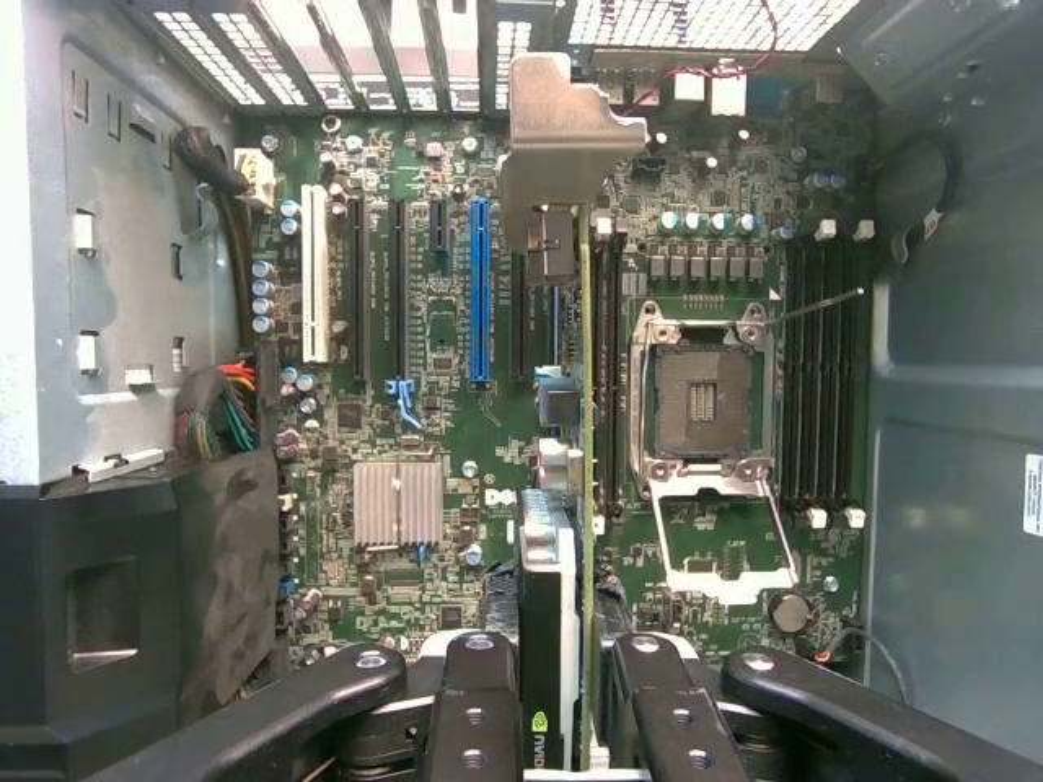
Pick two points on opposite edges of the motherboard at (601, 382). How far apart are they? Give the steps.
Actual span ≈ 30.6 cm
Edges: (277, 401), (864, 367)
Apparent span = √((864 − 277)² + (401 − 367)²) = 588 px
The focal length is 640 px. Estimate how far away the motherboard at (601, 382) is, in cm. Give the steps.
Distance from the camera = focal length × actual span / apparent span = 640 × 30.6 / 588 = 33.3 cm
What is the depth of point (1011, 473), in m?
0.25
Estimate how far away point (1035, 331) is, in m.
0.24
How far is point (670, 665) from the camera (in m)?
0.10
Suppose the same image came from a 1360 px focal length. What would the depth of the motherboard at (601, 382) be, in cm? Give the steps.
Distance from the camera = focal length × actual span / apparent span = 1360 × 30.6 / 588 = 70.8 cm
